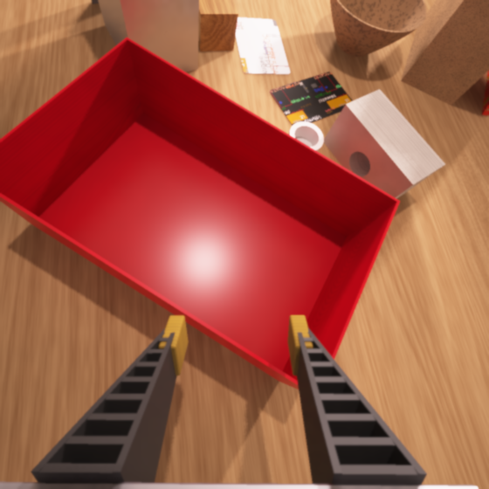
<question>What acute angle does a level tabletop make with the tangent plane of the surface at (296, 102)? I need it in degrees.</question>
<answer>0°</answer>
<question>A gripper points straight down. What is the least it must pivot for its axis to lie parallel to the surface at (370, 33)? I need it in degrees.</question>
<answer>26°</answer>
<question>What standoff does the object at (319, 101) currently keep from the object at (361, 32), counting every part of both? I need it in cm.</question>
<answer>3.5 cm</answer>
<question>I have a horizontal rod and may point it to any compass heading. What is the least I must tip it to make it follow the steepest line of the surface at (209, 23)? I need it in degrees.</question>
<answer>90°</answer>
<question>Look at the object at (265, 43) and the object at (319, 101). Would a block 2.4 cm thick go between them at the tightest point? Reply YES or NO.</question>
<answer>NO</answer>
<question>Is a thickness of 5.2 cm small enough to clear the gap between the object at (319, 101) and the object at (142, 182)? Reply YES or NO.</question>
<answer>YES</answer>
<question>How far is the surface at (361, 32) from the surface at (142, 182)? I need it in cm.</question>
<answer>27.5 cm</answer>
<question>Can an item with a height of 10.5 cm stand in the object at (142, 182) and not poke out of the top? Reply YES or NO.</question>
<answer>NO</answer>
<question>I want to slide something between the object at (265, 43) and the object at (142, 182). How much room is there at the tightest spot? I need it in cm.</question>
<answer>11.0 cm</answer>
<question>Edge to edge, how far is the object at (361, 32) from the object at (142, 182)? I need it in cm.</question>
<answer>18.9 cm</answer>
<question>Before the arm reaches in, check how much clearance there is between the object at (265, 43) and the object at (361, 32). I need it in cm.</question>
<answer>6.0 cm</answer>
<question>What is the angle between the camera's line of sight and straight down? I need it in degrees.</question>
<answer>21°</answer>
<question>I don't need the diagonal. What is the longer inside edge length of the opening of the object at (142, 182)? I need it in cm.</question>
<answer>22.3 cm</answer>
